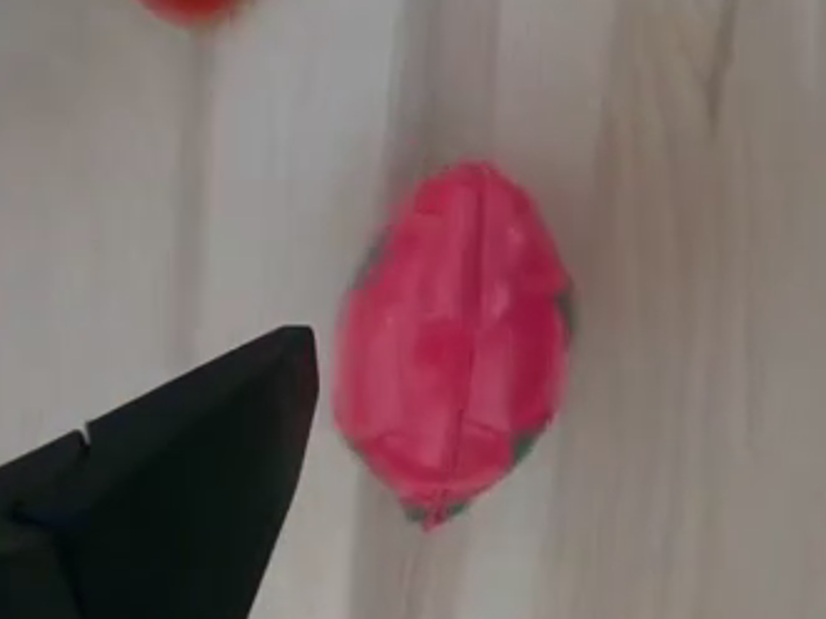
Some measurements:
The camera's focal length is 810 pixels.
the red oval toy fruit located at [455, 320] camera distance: 0.15 m
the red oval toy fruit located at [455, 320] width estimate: 0.05 m
